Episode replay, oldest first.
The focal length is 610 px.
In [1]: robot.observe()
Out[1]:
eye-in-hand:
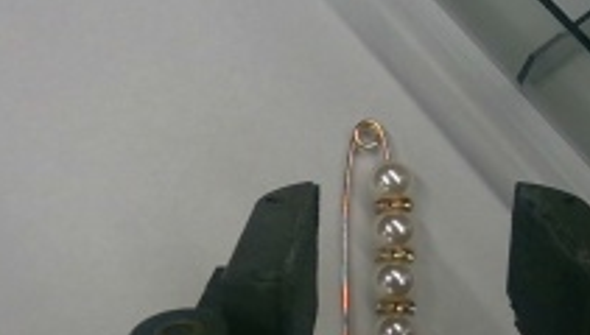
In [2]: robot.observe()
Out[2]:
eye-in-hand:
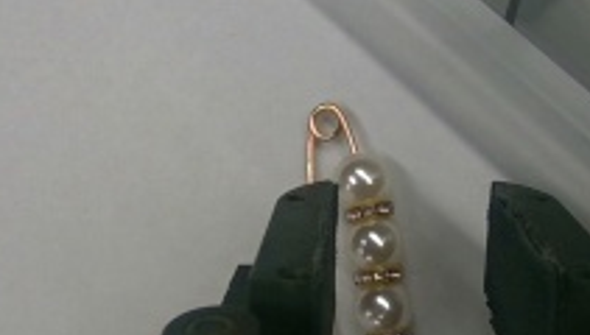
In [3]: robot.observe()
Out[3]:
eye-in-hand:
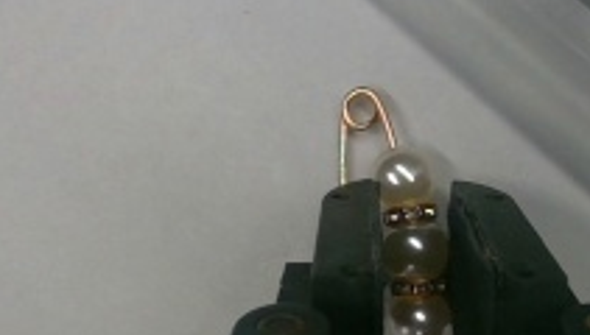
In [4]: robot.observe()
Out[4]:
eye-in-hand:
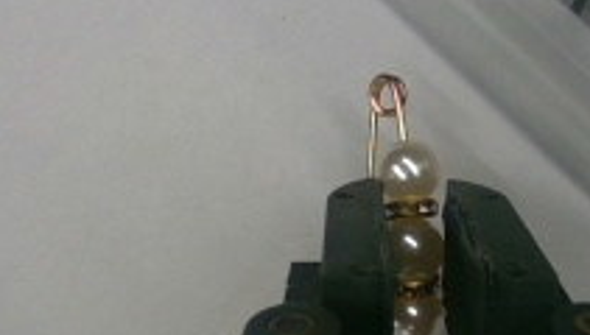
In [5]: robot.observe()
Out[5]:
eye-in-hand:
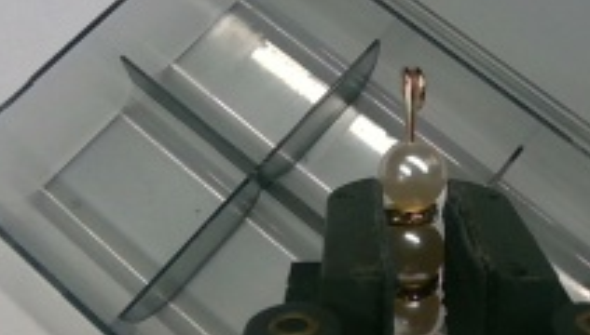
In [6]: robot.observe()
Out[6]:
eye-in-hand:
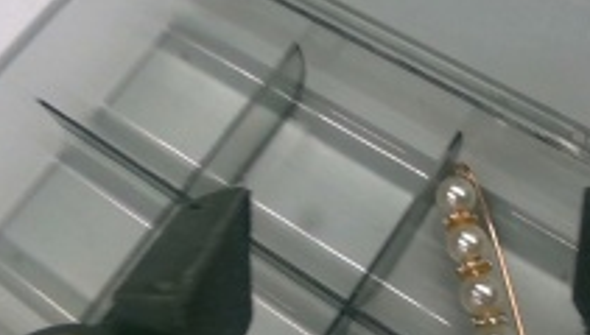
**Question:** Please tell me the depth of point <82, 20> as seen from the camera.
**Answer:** Roughly 20 cm from the viewpoint.

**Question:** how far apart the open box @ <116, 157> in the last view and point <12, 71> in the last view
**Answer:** About 4 cm.

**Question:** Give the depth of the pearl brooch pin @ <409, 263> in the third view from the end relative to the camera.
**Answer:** The camera is 10 cm from the pearl brooch pin @ <409, 263> in the third view from the end.

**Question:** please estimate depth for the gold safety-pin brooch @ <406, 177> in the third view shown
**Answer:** Roughly 9 cm.

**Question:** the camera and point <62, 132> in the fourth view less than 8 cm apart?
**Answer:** No

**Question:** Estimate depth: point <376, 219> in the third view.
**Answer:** Estimated at 9 cm.

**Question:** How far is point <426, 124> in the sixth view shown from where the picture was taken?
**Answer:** The depth is 19 cm.

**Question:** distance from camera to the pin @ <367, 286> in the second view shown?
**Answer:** I'd say 12 cm.

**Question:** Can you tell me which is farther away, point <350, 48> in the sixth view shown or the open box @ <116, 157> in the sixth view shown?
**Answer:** Looks like the open box @ <116, 157> in the sixth view shown.

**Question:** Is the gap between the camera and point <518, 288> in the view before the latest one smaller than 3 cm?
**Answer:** No

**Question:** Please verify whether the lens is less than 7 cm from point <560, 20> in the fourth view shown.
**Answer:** No

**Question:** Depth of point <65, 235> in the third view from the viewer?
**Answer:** It's about 13 cm away.

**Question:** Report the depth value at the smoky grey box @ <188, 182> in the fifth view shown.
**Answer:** It's 21 cm away.

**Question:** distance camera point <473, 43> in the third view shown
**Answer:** Maybe 11 cm.

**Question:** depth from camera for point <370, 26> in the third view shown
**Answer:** I'd say 12 cm.

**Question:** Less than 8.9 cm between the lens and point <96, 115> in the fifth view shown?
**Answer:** No

